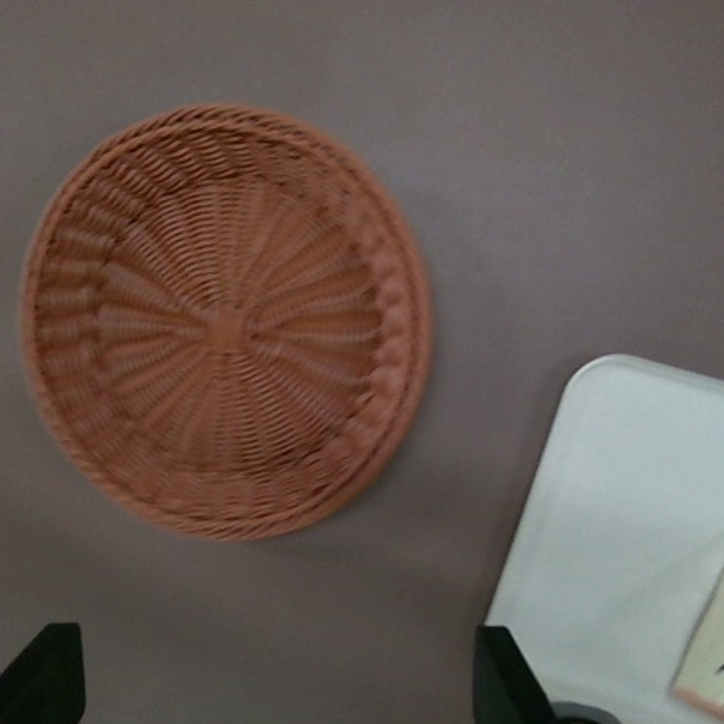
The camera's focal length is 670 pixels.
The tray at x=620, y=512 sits 38.2cm from the gripper's fingertips.
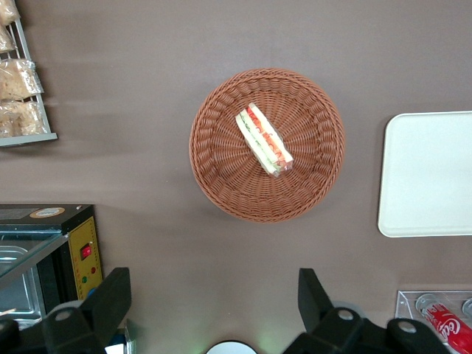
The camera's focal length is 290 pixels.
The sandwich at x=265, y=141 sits 35.8cm from the gripper's fingertips.
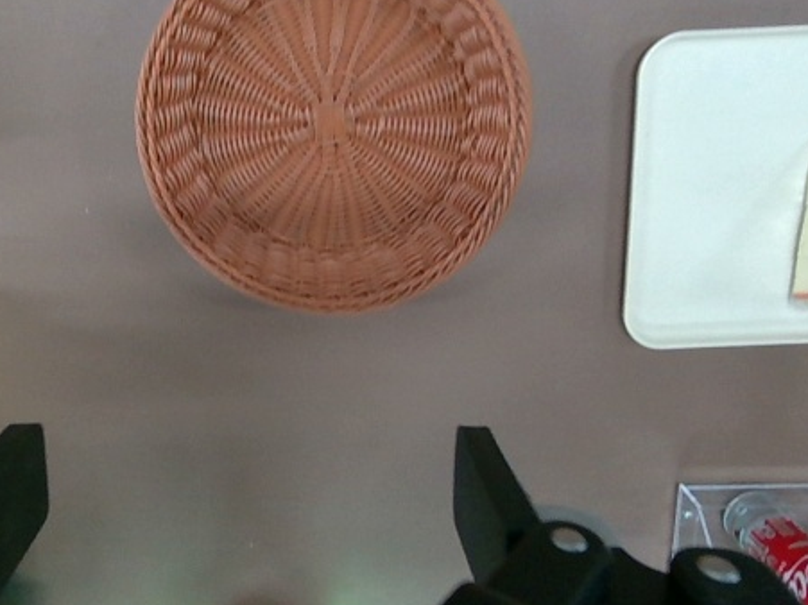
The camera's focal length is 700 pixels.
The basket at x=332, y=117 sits 41.4cm from the gripper's fingertips.
